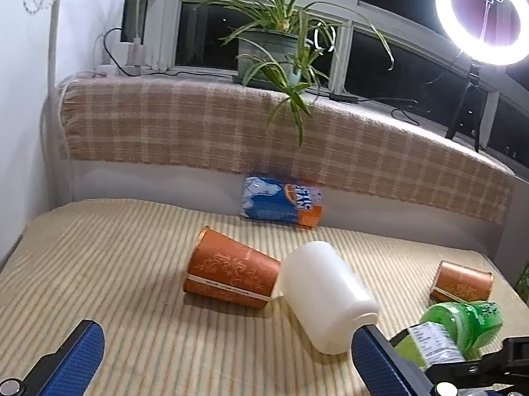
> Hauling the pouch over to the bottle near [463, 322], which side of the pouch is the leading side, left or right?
right
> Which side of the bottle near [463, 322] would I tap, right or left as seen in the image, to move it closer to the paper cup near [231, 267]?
right
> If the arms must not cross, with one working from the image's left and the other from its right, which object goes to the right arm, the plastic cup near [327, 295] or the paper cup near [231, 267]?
the plastic cup
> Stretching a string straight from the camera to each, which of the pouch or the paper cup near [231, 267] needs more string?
the pouch
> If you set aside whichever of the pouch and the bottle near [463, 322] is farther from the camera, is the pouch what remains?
no
